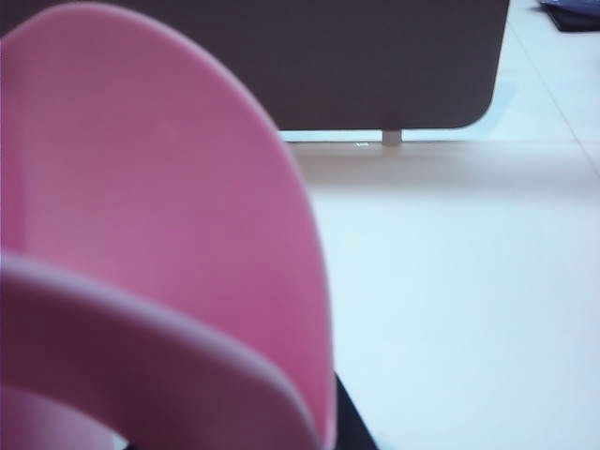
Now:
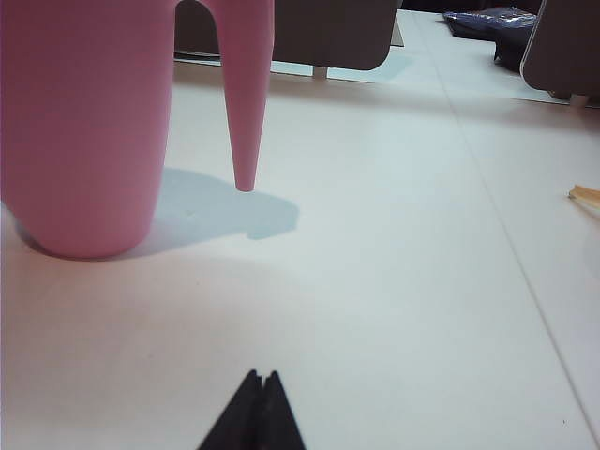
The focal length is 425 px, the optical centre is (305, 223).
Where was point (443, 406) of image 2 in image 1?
out of view
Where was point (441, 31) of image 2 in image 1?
[540, 26]
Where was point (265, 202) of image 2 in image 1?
out of view
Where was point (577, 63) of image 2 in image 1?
out of view
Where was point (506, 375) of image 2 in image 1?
out of view
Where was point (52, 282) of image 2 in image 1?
out of view
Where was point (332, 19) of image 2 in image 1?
[407, 71]
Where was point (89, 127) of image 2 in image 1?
out of view
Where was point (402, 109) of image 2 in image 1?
[524, 192]
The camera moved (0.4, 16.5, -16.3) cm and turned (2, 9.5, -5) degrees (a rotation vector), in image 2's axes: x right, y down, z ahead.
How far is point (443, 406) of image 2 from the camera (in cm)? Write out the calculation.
Match in image 1: out of view, so can't triangulate
Estimated depth ≈ 23.8 cm
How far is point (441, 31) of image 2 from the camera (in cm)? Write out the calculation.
Match in image 1: (540, 26)
Lens distortion: small
Corrected for the turn = (540, 26) rotated by (-2, -9.5, 5) degrees = (466, 74)
Shift in y = 74 - 31 = 43 px
Pixels from centre = 74 - 223 = -149 px
Depth = (focal length × move down - pixels from centre × move ahead) / shift = (425 × 16.5 - (-149) × (-16.3)) / 43 = (7012.5 - 2428.7) / 43 = 4583.8 / 43 = 106.6 cm
